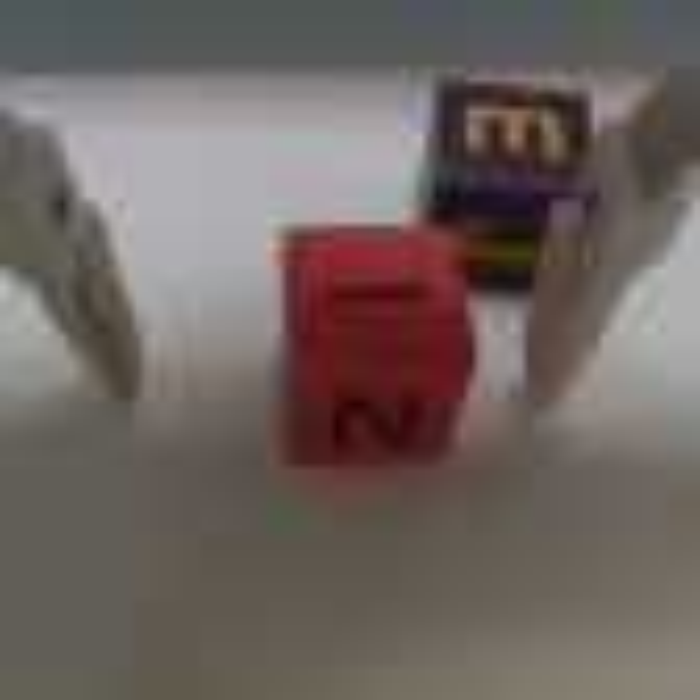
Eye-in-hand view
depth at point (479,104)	20 cm
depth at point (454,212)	19 cm
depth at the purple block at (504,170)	19 cm
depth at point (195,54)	25 cm
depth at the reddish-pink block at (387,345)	16 cm
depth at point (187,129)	23 cm
